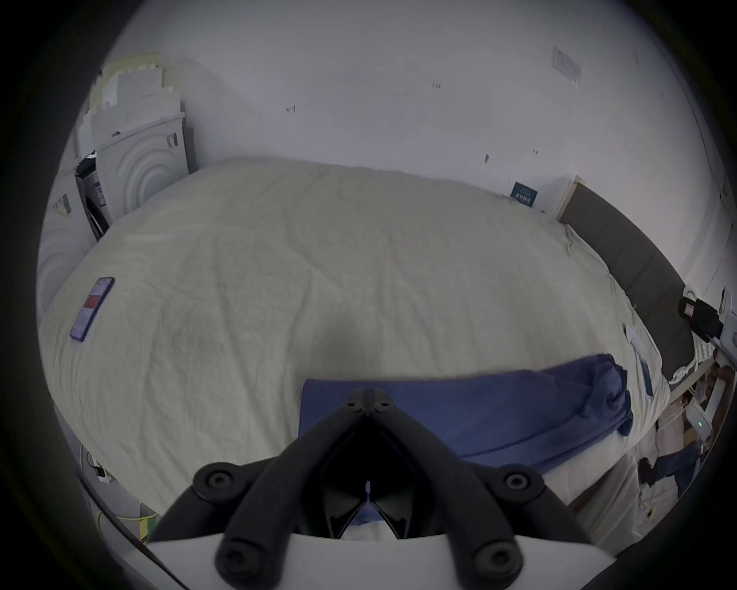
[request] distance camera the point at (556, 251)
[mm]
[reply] 594 millimeters
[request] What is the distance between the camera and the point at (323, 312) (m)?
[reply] 0.293 meters
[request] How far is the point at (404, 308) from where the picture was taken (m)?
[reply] 0.319 meters
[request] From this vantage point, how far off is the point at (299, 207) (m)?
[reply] 0.487 meters
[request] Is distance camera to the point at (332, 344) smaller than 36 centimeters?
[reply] yes
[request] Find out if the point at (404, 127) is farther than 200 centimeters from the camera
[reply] no
